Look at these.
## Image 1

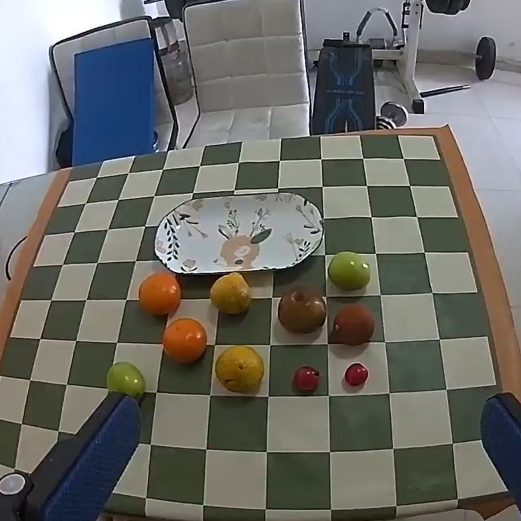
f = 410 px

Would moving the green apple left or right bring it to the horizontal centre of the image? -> left
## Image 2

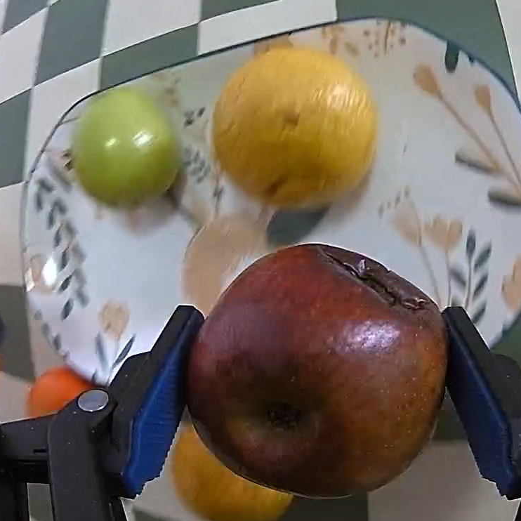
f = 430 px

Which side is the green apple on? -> left
